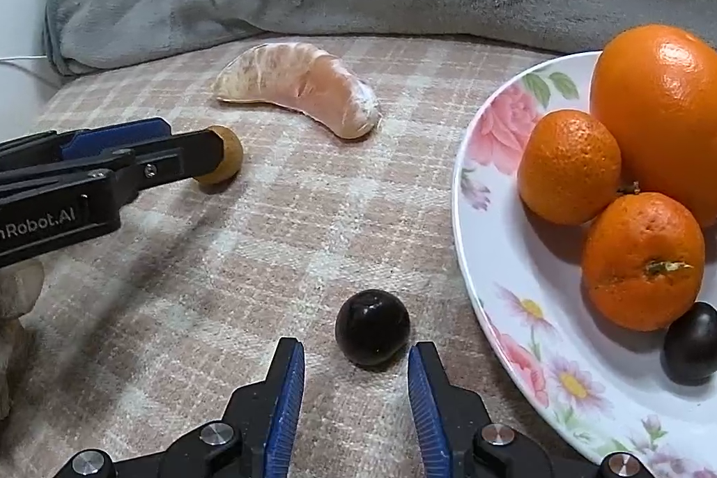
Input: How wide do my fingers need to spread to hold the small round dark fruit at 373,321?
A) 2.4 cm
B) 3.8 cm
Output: A) 2.4 cm
